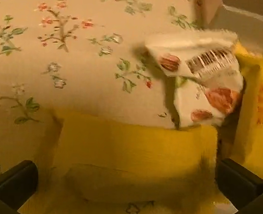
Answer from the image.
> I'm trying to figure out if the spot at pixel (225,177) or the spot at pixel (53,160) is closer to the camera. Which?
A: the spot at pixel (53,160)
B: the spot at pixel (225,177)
B
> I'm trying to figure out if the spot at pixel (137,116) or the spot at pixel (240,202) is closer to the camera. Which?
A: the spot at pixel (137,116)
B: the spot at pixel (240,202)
B
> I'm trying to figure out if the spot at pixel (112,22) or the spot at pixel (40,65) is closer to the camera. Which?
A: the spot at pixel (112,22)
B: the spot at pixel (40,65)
B
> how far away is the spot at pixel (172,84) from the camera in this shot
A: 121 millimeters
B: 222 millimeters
B
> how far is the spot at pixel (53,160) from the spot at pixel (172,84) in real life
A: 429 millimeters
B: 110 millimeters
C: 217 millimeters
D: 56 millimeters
B
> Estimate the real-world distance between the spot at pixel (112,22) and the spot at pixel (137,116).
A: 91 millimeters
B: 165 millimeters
A
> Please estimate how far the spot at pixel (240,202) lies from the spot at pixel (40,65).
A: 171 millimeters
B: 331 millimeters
A
